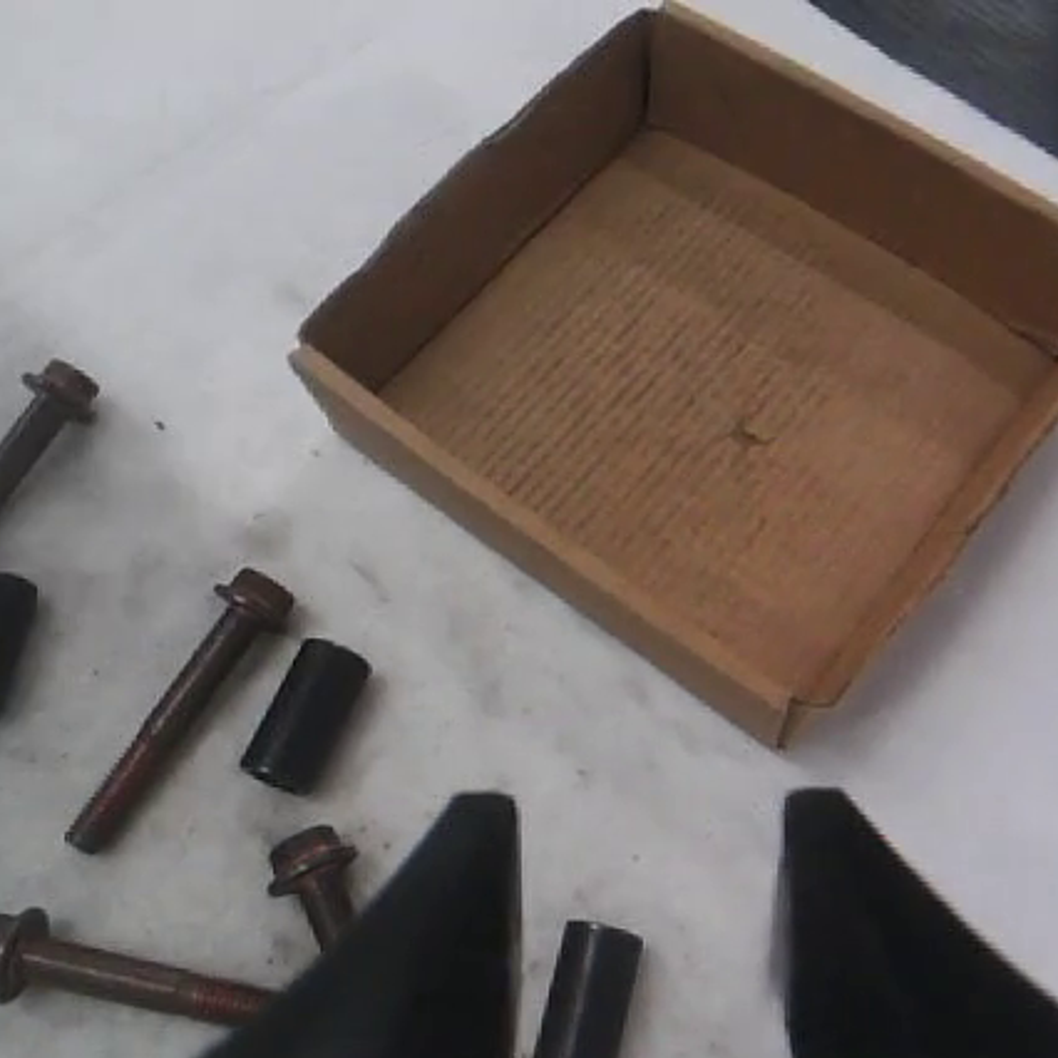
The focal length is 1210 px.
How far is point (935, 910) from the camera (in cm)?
9.3
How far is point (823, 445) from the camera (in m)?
0.332
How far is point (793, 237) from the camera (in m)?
0.361
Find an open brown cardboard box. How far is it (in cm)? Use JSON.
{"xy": [530, 532], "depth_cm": 27.9}
